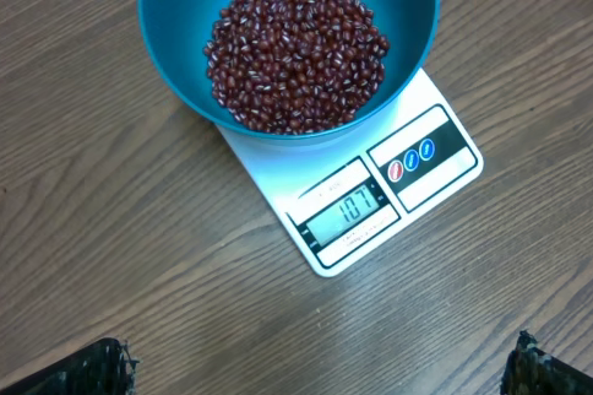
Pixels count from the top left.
To face the blue bowl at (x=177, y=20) head-on, the hand should translate 4 inches to the left and 3 inches up.
Compared with the fingertips, the display at (x=353, y=207) sits off to the side by 1 inch to the right.
The gap from the gripper tips to the white scale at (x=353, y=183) is around 8 inches.
Along the gripper's pointing direction, the display at (x=353, y=207) lies ahead of the fingertips by 8 inches.
